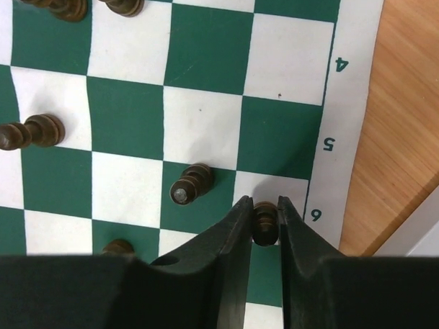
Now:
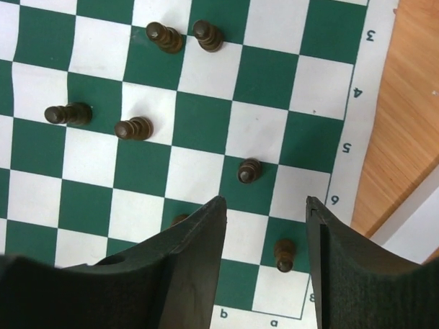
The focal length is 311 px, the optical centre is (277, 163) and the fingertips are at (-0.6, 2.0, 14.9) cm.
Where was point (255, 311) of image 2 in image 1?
out of view
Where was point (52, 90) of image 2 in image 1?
out of view
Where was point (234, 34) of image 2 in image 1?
out of view
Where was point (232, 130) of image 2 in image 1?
[169, 127]
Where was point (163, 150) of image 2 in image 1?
[81, 158]
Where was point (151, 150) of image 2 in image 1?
[65, 158]
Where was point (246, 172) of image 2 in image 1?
[183, 189]
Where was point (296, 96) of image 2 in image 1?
[253, 74]
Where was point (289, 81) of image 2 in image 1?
[242, 53]
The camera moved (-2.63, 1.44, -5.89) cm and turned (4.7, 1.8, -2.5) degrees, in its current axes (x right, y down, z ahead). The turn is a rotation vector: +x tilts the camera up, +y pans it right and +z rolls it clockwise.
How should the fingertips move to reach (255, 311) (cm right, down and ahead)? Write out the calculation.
Match in image 1: out of view, so can't triangulate
Depth ≈ 22.7 cm
Right of the camera = (x − centre x) × depth ÷ focal length = (255 − 277) × 22.7 ÷ 311 = -1.6 cm
Down from the camera = (y − centre y) × depth ÷ focal length = (311 − 163) × 22.7 ÷ 311 = 10.8 cm
Offset = (right, down, depth) − fingertips = (-1.6, 10.8, 22.7) − (-0.6, 2.0, 14.9) = (-1.0, 8.8, 7.8) cm
Would the fingertips close on that exact spot? no
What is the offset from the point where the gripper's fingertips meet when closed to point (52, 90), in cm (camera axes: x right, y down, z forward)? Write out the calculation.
Match in image 1: out of view, so can't triangulate
Depth ≈ 20.7 cm
Right of the camera ≈ -15.2 cm
Down from the camera ≈ -4.9 cm
Offset = (right, down, depth) − fingertips = (-15.2, -4.9, 20.7) − (-0.6, 2.0, 14.9) = (-14.6, -6.9, 5.8) cm
Would the fingertips close on that exact spot? no
